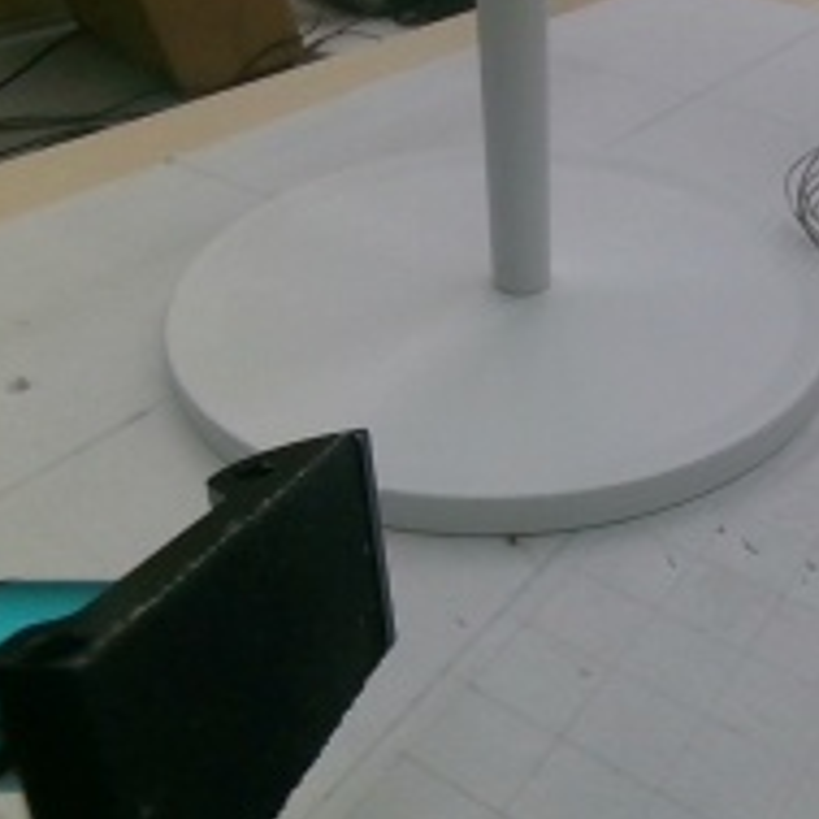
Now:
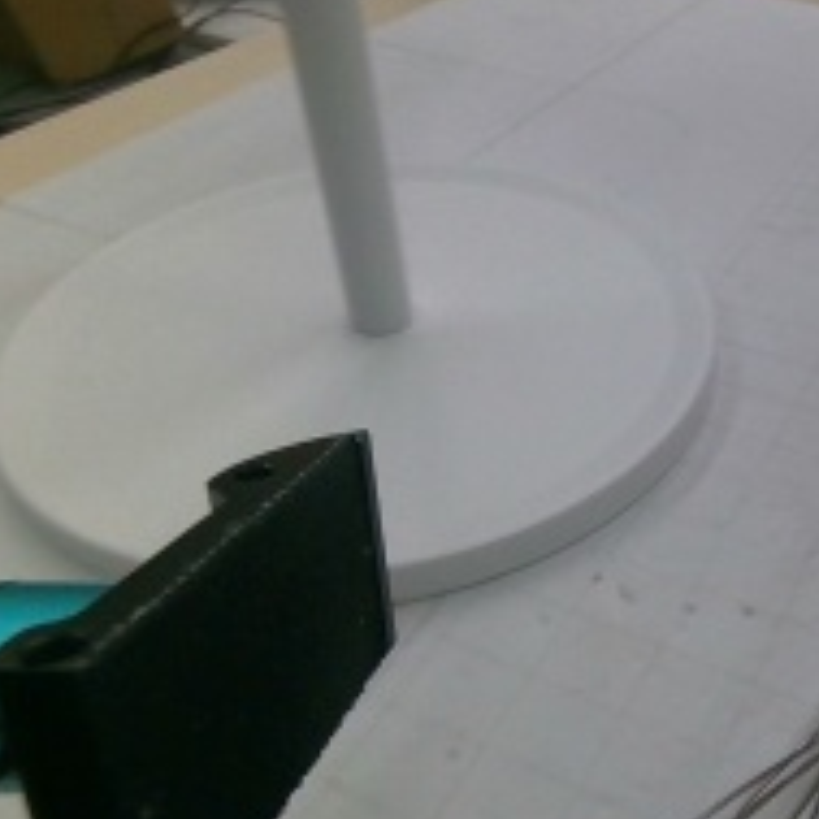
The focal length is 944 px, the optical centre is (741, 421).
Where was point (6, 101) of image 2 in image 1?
[138, 103]
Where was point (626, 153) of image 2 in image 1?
[747, 157]
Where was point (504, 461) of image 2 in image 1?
[637, 414]
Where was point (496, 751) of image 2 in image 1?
[625, 674]
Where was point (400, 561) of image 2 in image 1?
[541, 492]
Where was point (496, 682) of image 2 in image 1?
[625, 613]
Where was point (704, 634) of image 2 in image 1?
out of view
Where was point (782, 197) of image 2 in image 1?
out of view
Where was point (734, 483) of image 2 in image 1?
out of view
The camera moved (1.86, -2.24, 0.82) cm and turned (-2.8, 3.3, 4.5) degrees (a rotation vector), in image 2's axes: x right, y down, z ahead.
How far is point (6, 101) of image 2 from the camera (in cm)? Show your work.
In image 1: (138, 103)
Lens distortion: too large to triangulate
Depth by eye ≈ 175.8 cm
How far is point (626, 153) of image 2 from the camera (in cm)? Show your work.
In image 1: (747, 157)
Lens distortion: small
With the camera's turn undone = (747, 157) rotated by (2.8, -3.3, -4.5) degrees = (669, 109)
Shift in y = 109 − 153 = -44 px
Pixels from centre = 109 − 421 = -312 px
Depth = (focal length × move down − pixels from centre × move ahead) / shift = (944 × (-2.24) − (-312) × 0.82) / (-44) = (-2114.56 − (-255.84)) / (-44) = -1858.72 / (-44) = 42.2 cm
